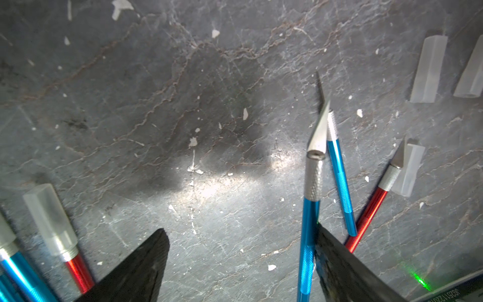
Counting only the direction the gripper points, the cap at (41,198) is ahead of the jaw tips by 1.0 centimeters.
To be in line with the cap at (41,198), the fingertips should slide 11.3 centimeters to the left.
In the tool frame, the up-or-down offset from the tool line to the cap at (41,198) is 1.9 centimeters up.
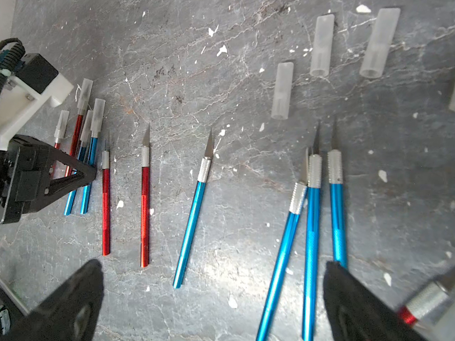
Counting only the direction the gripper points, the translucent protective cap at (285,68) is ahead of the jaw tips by 12.2 centimeters.
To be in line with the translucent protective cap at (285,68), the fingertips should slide 5.2 centimeters to the right.
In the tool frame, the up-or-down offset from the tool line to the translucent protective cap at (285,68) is 5.1 centimeters up.
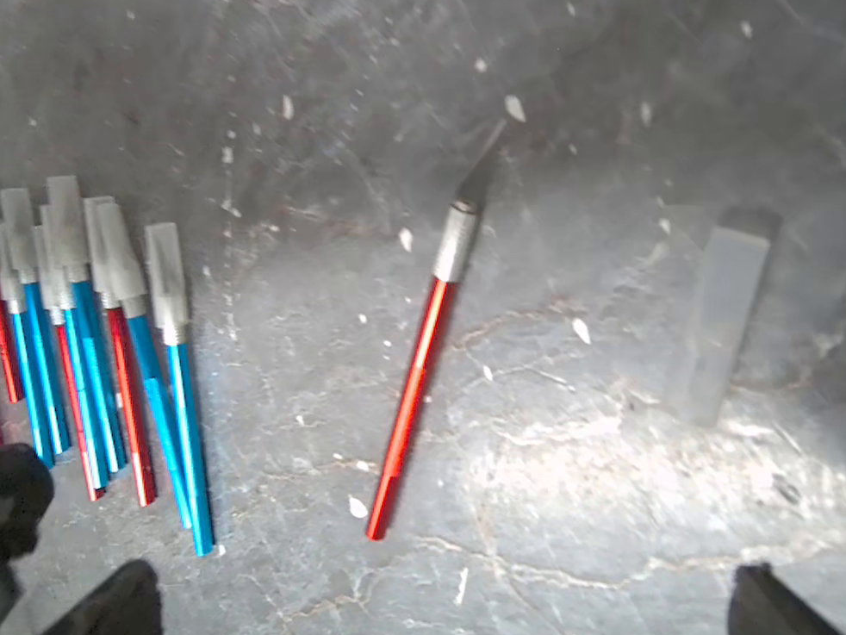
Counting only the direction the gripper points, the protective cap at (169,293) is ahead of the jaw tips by 14.8 centimeters.
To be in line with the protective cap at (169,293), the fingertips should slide 12.0 centimeters to the left.
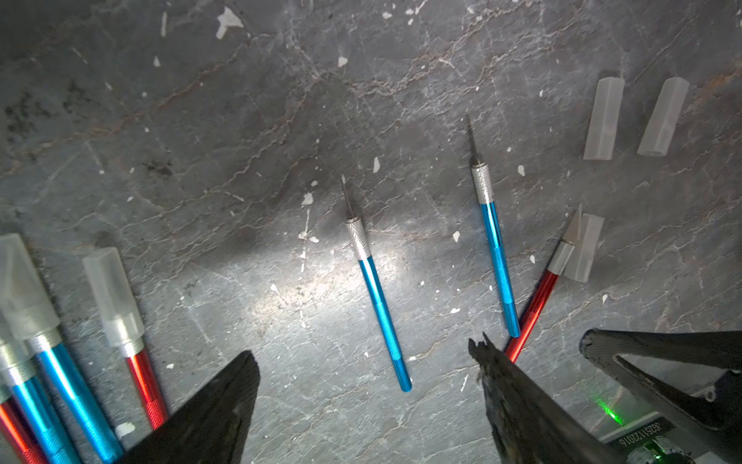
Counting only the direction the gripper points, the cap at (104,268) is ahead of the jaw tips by 2.6 centimeters.
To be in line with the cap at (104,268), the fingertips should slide 11.0 centimeters to the left.
